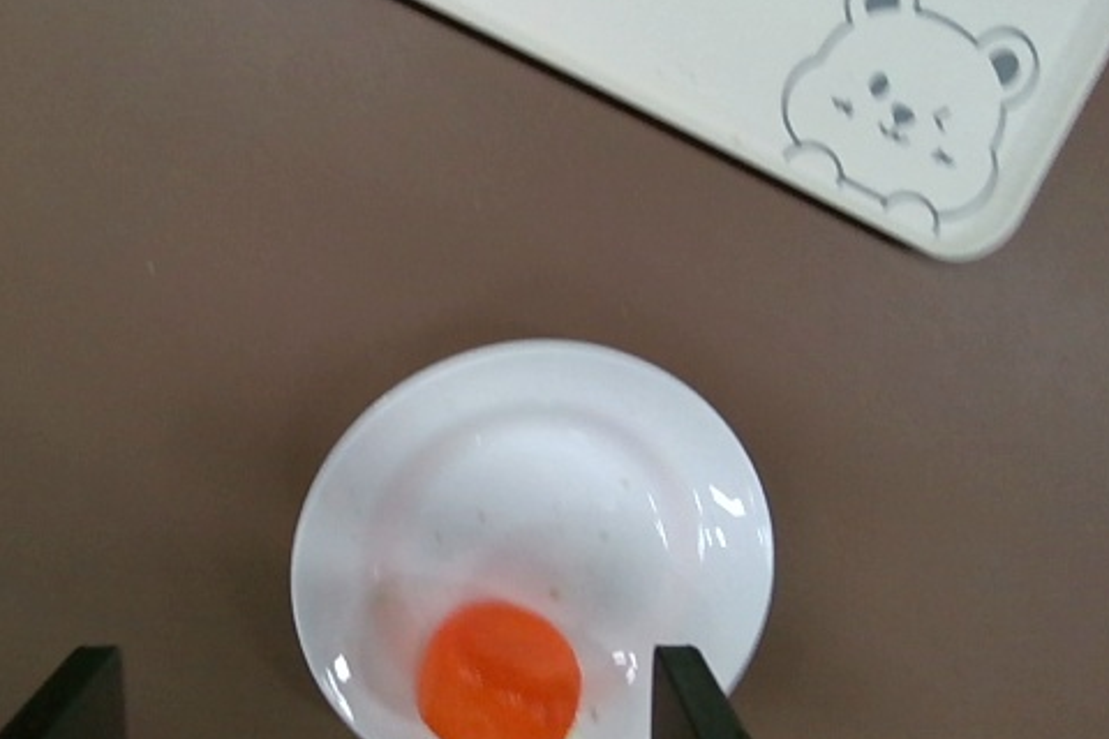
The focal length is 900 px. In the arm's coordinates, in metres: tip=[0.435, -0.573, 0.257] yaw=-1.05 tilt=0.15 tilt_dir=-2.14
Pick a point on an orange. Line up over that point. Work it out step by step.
Orange: pixel (497, 673)
Where the gripper would land: (384, 339)
Error right in the picture ≈ 0.046 m
Error up in the picture ≈ -0.149 m
Picture right, in the arm's axes = (cos(yaw), sin(yaw)) = (cos(-1.05), sin(-1.05)) = (0.498, -0.867)
Picture up, in the arm's axes = (-sin(yaw), cos(yaw)) = (0.867, 0.498)
Move = error right × picture right + error up × picture up = 0.046 × (0.498, -0.867) + (-0.149) × (0.867, 0.498) = (-0.106, -0.114) m
Target = tip + move = (0.435, -0.573) + (-0.106, -0.114) = (0.329, -0.687) m
Length of the move = √((-0.106)² + (-0.114)²) = 0.156 m
Lined up before moving (within 0.02 m)? 0.156 ≥ 0.02, so no
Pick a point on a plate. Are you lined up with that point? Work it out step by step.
Plate: pixel (548, 476)
Where the gripper would land: (384, 339)
Error right in the picture ≈ 0.075 m
Error up in the picture ≈ -0.067 m
Picture right, in the arm's axes = (cos(yaw), sin(yaw)) = (cos(-1.05), sin(-1.05)) = (0.498, -0.867)
Picture up, in the arm's axes = (-sin(yaw), cos(yaw)) = (0.867, 0.498)
Move = error right × picture right + error up × picture up = 0.075 × (0.498, -0.867) + (-0.067) × (0.867, 0.498) = (-0.021, -0.098) m
Target = tip + move = (0.435, -0.573) + (-0.021, -0.098) = (0.414, -0.671) m
Length of the move = √((-0.021)² + (-0.098)²) = 0.100 m
Lined up (within 0.02 m)? 0.100 ≥ 0.02, so no
